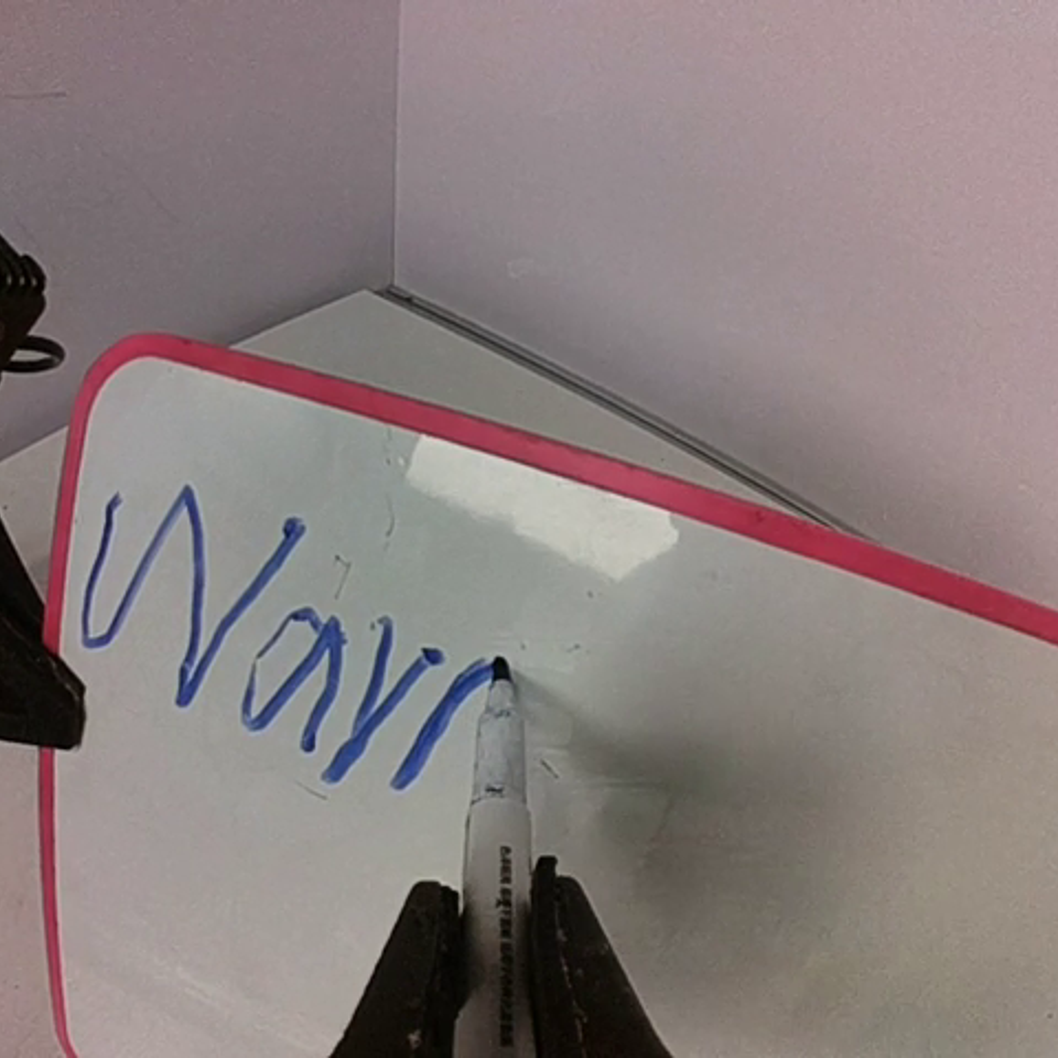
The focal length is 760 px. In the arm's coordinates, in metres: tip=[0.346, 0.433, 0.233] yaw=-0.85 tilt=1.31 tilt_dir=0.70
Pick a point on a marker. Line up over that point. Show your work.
Marker: pixel (494, 1019)
Where the gripper would land: (507, 908)
Gap right in the image ≈ -0.002 m
Gap up in the image ≈ -0.019 m
Image right, in the arm's axes = (cos(yaw), sin(yaw)) = (cos(-0.85), sin(-0.85)) = (0.660, -0.751)
Image up, in the arm's axes = (-sin(yaw), cos(yaw)) = (0.751, 0.660)
Move = gap right * image right + gap up * image up = -0.002 * (0.660, -0.751) + (-0.019) * (0.751, 0.660) = (-0.016, -0.011) m
New position = tip + move = (0.346, 0.433) + (-0.016, -0.011) = (0.330, 0.422) m
Distance to move = sqrt((-0.016)^2 + (-0.011)^2) = 0.019 m
Already lined up (within 0.02 m)? 0.019 < 0.02, so yes
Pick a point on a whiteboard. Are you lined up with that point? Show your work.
Whiteboard: pixel (871, 805)
Where the gripper would land: (507, 908)
Gap right in the image ≈ 0.071 m
Gap up in the image ≈ 0.022 m
Image right, in the arm's axes = (cos(yaw), sin(yaw)) = (cos(-0.85), sin(-0.85)) = (0.660, -0.751)
Image up, in the arm's axes = (-sin(yaw), cos(yaw)) = (0.751, 0.660)
Move = gap right * image right + gap up * image up = 0.071 * (0.660, -0.751) + 0.022 * (0.751, 0.660) = (0.063, -0.039) m
New position = tip + move = (0.346, 0.433) + (0.063, -0.039) = (0.409, 0.394) m
Distance to move = sqrt(0.063^2 + (-0.039)^2) = 0.074 m
Lined up (within 0.02 m)? 0.074 >= 0.02, so no
